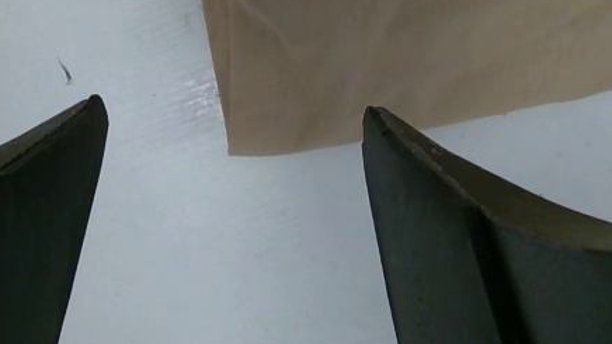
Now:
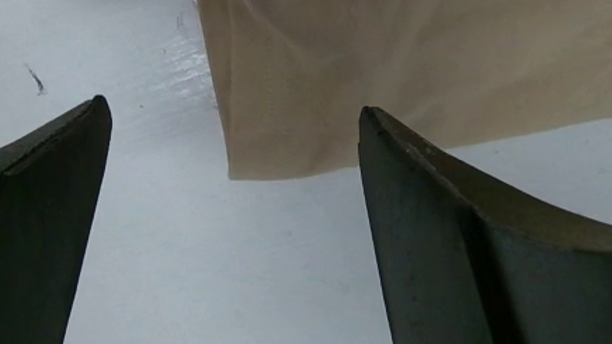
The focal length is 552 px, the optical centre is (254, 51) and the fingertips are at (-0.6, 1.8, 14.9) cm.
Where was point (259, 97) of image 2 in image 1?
[253, 81]
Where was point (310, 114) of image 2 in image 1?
[297, 96]
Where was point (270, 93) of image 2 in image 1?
[262, 78]
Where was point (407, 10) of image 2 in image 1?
[376, 6]
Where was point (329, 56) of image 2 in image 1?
[310, 45]
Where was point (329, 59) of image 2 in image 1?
[310, 48]
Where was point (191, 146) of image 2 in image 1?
[196, 129]
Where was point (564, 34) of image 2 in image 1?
[512, 27]
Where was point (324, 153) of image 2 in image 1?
[310, 130]
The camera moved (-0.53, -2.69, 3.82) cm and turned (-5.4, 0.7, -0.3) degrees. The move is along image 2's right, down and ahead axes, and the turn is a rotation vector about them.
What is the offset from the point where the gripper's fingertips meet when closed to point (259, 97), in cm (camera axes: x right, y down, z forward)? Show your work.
Match in image 1: (253, 81)
Lens distortion: small
Without the rotation = (253, 81) rotated by (5.4, -0.7, 0.3) degrees = (246, 29)
Shift in y = 29 - 97 = -68 px
Pixels from centre = 29 - 51 = -22 px
Depth = (focal length * move down - pixels from centre * move ahead) / shift = (552 * (-2.69) - (-22) * 3.82) / (-68) = (-1484.88 - (-84.04)) / (-68) = -1400.84 / (-68) = 20.6 cm
Right of the camera = (x - centre x) * depth / focal length = (259 - 254) * 20.6 / 552 = 0.2 cm
Down from the camera = (y - centre y) * depth / focal length = (97 - 51) * 20.6 / 552 = 1.7 cm
From the fingertips = (right, down, depth) - fingertips = (0.2, 1.7, 20.6) - (-0.6, 1.8, 14.9) = (0.8, -0.1, 5.7) cm
Would the fingertips close on that exact spot? no
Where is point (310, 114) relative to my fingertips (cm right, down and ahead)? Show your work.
Match in image 1: (297, 96)
Lens distortion: small
Without the rotation = (297, 96) rotated by (5.4, -0.7, 0.3) degrees = (290, 44)
Shift in y = 44 - 114 = -70 px
Pixels from centre = 44 - 51 = -7 px
Depth = (focal length * move down - pixels from centre * move ahead) / shift = (552 * (-2.69) - (-7) * 3.82) / (-70) = (-1484.88 - (-26.74)) / (-70) = -1458.14 / (-70) = 20.8 cm
Right of the camera = (x - centre x) * depth / focal length = (310 - 254) * 20.8 / 552 = 2.1 cm
Down from the camera = (y - centre y) * depth / focal length = (114 - 51) * 20.8 / 552 = 2.4 cm
From the fingertips = (right, down, depth) - fingertips = (2.1, 2.4, 20.8) - (-0.6, 1.8, 14.9) = (2.7, 0.6, 5.9) cm
Would the fingertips close on that exact spot? no
